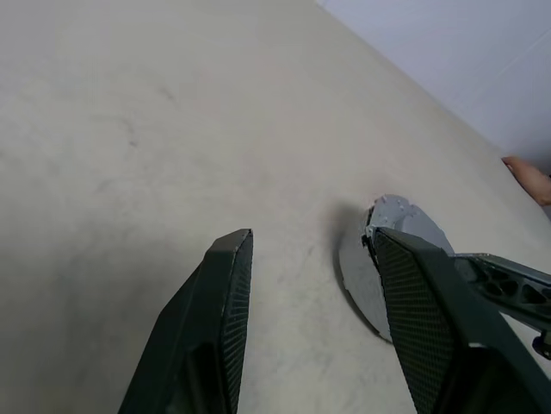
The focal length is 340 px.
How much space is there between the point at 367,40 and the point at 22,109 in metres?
0.678

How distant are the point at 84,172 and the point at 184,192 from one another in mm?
43

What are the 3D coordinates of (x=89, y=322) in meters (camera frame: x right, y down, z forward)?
(-0.058, 0.036, 0.105)

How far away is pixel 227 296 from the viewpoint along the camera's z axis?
68 millimetres

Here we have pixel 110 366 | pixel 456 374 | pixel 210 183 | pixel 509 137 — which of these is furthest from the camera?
pixel 509 137

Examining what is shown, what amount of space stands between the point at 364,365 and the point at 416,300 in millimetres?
107

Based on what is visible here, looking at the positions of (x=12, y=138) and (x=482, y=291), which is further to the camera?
(x=482, y=291)

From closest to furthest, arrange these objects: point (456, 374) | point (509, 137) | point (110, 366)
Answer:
point (456, 374) < point (110, 366) < point (509, 137)

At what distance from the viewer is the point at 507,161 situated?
81.0cm

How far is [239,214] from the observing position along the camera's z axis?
176 millimetres

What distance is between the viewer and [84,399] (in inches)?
3.61

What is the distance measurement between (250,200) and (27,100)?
0.358ft

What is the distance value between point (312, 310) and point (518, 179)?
2.782 ft

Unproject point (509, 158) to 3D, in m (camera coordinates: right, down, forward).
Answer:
(0.561, -0.117, 0.813)

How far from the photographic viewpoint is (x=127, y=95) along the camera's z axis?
0.586ft

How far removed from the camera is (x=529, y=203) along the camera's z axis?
2.410 ft

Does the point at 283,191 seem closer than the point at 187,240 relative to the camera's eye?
No

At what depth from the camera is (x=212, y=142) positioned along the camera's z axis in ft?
0.645

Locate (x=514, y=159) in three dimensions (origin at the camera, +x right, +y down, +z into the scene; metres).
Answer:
(0.571, -0.114, 0.808)

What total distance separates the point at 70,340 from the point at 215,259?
0.057 metres

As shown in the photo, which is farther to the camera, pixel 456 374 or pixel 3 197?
pixel 3 197

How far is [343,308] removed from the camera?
18.0 centimetres

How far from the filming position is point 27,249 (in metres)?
0.107
